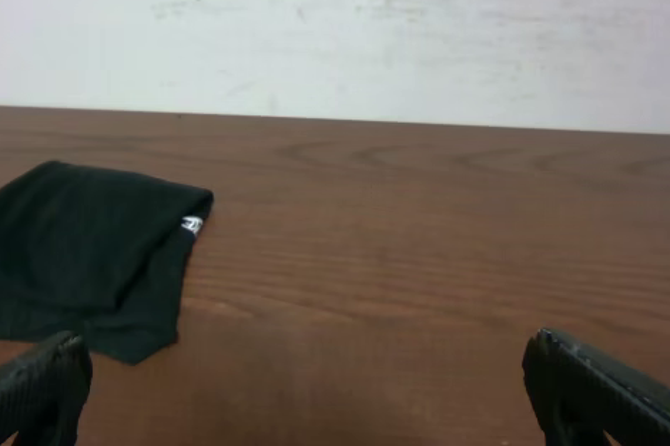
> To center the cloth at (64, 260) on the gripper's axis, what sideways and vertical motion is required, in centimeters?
17.3 centimeters left; 11.4 centimeters down
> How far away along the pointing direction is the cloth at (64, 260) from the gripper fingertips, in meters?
0.198 meters
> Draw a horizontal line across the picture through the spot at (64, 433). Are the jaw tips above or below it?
above
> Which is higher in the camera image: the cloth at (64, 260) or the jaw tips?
the cloth at (64, 260)
